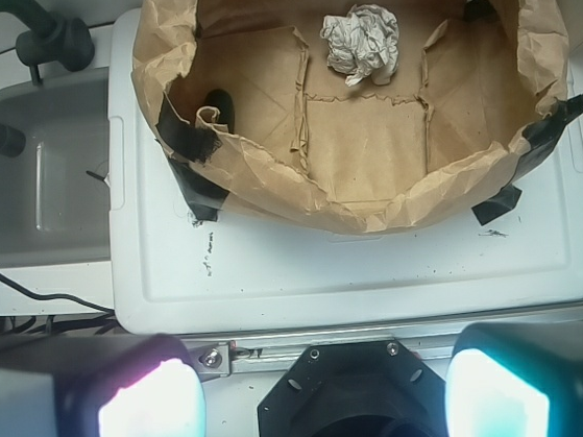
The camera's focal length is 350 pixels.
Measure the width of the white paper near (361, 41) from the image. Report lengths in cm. It measures about 5.6 cm.
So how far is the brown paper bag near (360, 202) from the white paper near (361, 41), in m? I get 0.126 m.
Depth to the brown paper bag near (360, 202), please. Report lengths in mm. Around 284 mm.
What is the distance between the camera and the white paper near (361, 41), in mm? That's 260 mm.
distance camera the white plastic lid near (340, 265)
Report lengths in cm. About 28.6 cm.
